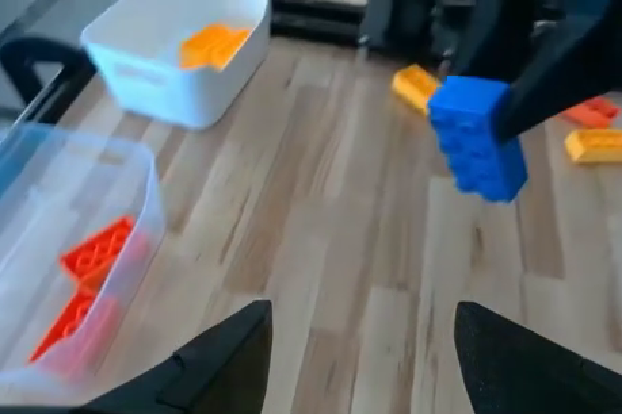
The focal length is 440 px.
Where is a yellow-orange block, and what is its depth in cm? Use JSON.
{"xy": [594, 144], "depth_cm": 46.6}
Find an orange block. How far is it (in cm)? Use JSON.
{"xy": [88, 261], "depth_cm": 35.6}
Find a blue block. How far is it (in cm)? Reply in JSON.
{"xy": [485, 163], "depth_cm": 22.9}
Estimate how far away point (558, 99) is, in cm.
19.9
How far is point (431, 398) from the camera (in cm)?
33.0
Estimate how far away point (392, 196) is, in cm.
43.7
